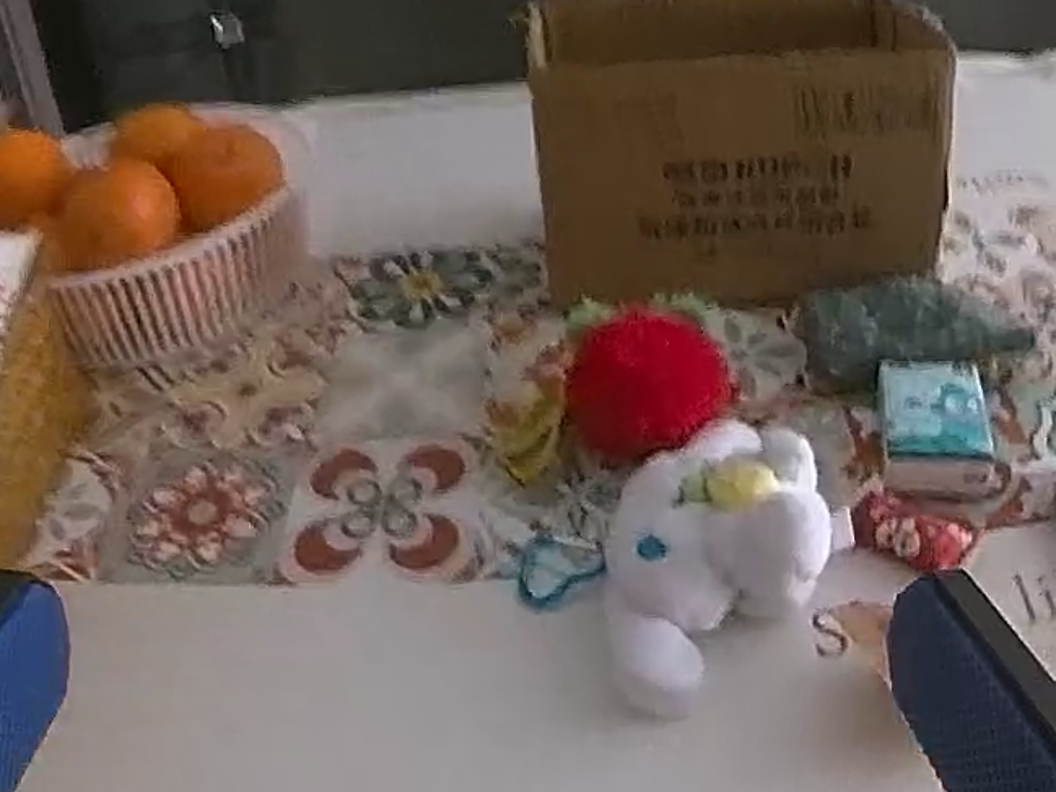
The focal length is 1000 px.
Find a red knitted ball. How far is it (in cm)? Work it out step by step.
Position in the image: (648, 384)
Edges: (568, 425), (714, 340)
Span in pixels = √((714 - 568)² + (425 - 340)²) = 169 px
Actual span ≈ 8.0 cm
Depth = focal length · actual span / span in pixels = 1000 · 8.0 / 169 = 47.3 cm
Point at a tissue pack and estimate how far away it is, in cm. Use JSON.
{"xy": [934, 410], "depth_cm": 43.7}
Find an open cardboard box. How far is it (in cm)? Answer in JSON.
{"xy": [741, 150], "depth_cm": 51.6}
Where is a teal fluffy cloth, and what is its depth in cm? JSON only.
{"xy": [898, 327], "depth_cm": 49.6}
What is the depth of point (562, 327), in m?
0.584
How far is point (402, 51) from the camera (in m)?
0.933
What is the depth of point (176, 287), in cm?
57.2
